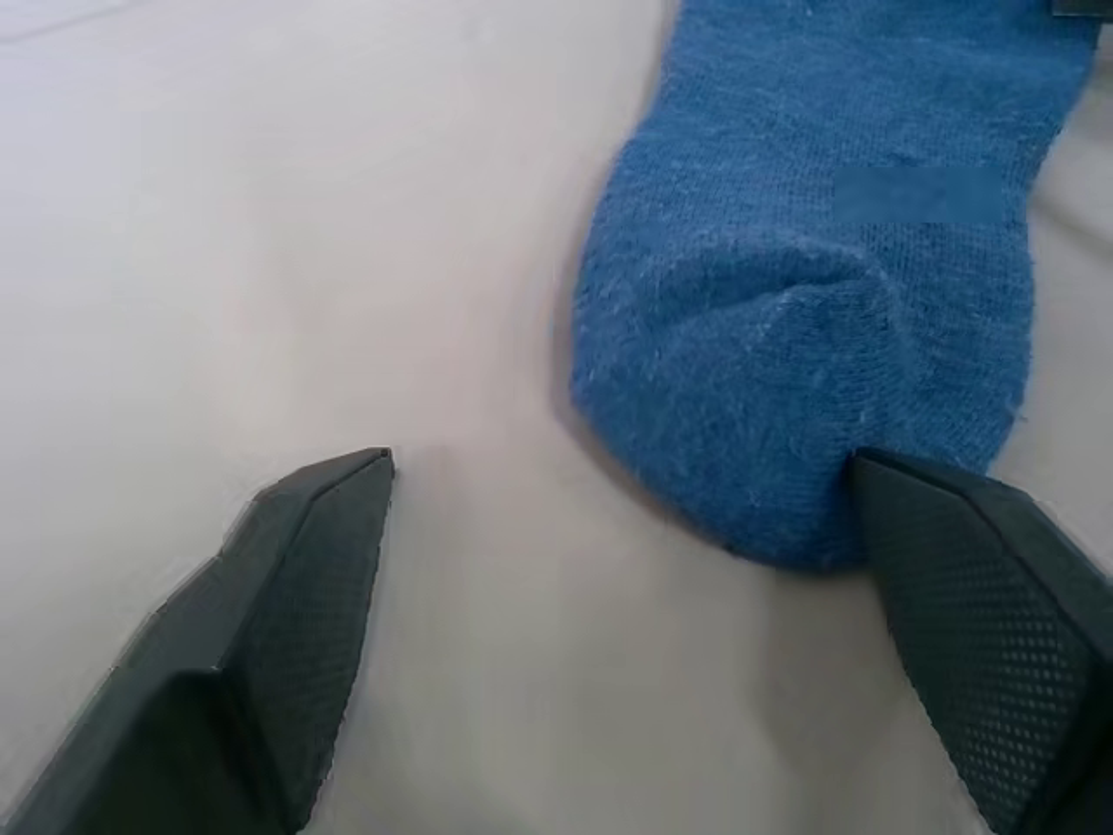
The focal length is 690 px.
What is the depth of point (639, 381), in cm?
9.6
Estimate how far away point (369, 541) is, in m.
0.09
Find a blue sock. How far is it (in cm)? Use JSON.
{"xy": [806, 287], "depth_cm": 9.6}
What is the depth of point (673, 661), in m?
0.09
